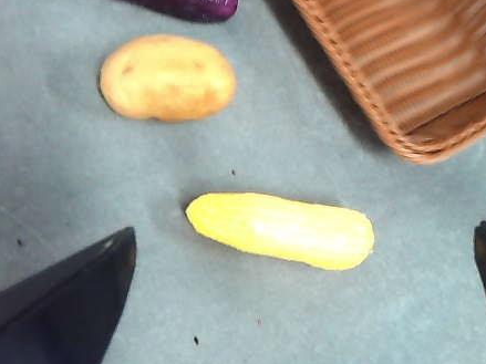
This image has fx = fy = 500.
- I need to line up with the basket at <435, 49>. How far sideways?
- 13.2cm to the right, roughly.
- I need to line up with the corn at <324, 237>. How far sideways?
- 1.2cm to the right, roughly.
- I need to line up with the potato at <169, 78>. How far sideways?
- 9.4cm to the left, roughly.
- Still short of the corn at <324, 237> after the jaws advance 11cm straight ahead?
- yes
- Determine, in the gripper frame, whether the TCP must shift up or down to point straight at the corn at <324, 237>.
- You'd move down.
